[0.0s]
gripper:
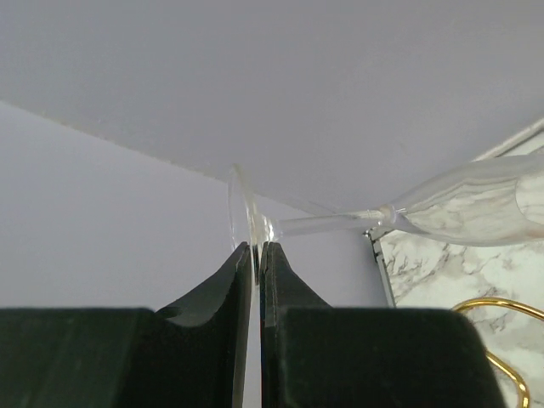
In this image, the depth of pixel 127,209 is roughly 17.0 in.
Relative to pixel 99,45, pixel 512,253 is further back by 3.8 in.
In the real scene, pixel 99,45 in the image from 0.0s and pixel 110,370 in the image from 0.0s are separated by 16.8 in, point to point.
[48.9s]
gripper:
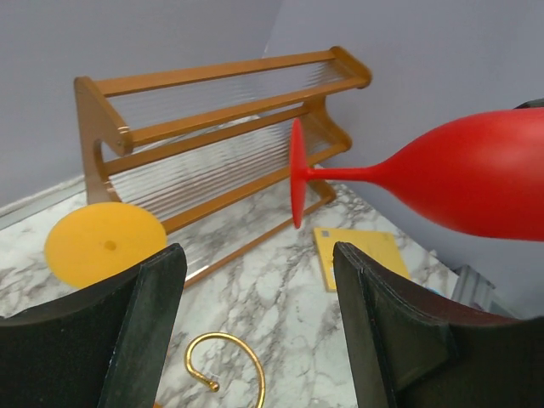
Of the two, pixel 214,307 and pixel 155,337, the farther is pixel 214,307.
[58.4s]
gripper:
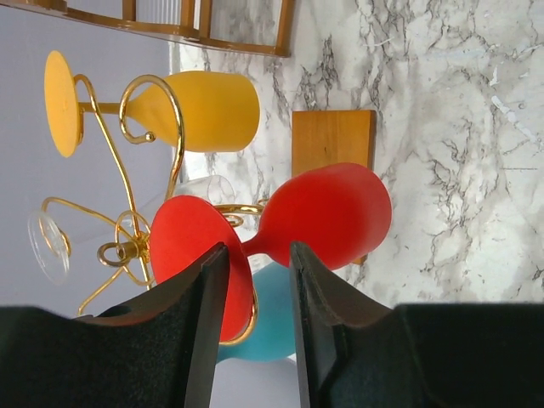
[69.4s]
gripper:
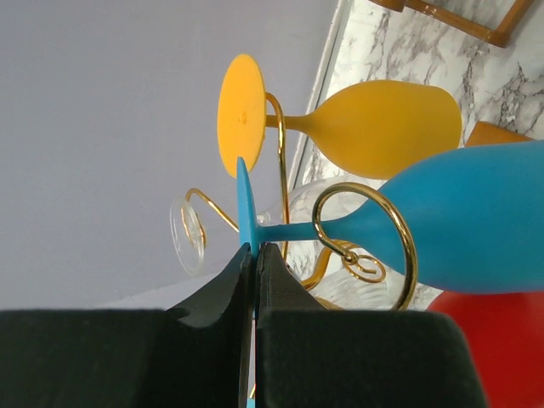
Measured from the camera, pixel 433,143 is 9.6 in away.
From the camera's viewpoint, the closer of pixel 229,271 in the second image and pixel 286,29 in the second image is pixel 229,271 in the second image.
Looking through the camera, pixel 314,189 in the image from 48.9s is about 32.8 in away.
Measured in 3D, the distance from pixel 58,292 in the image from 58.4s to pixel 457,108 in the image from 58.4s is 26.8 in.
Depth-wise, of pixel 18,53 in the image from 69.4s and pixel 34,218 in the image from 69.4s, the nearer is pixel 18,53 in the image from 69.4s.
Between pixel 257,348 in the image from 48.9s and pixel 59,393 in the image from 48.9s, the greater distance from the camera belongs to pixel 257,348 in the image from 48.9s.
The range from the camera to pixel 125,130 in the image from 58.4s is 7.4 in.
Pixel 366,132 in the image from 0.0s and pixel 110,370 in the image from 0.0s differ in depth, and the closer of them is pixel 110,370 in the image from 0.0s.
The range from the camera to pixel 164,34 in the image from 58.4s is 15.9 in.
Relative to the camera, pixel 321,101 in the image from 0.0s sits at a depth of 17.6 in.
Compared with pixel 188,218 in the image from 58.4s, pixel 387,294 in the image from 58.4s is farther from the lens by 12.5 in.
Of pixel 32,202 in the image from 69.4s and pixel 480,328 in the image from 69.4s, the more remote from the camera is pixel 32,202 in the image from 69.4s.
